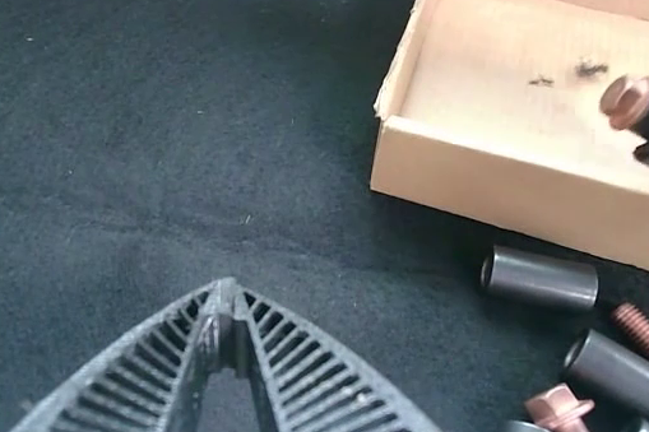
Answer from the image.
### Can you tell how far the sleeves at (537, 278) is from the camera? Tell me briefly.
Looks like 19 centimetres.

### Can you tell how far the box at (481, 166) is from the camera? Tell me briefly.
Looks like 19 centimetres.

